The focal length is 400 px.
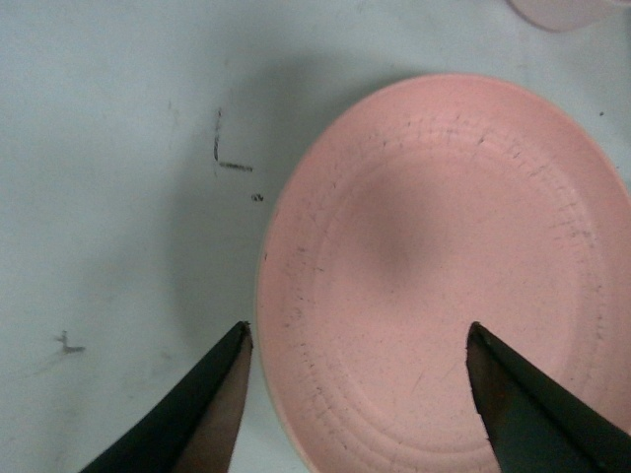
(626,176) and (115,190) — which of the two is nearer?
(115,190)

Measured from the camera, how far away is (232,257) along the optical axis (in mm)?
187

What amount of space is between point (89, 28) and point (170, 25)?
3.6 cm

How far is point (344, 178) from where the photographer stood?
18.6 cm

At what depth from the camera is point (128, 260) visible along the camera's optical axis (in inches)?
6.86

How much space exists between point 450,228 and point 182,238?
0.453ft

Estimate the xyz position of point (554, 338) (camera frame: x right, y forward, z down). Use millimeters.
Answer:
(136, 221, 55)

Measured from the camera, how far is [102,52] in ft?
0.600

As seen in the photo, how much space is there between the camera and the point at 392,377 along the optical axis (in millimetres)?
192

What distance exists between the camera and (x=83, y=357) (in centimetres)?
16.4

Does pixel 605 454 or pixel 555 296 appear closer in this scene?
pixel 605 454

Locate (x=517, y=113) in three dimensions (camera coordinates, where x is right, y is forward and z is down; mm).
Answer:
(109, 210, -69)

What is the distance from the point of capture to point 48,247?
16.6 cm

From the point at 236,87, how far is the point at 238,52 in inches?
0.76

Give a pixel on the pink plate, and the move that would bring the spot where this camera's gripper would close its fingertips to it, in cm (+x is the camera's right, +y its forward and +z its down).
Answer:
(444,276), offset (5.9, 10.7, -0.3)

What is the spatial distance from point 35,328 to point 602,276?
29.1cm

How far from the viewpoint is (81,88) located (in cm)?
17.8

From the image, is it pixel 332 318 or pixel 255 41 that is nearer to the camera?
pixel 332 318
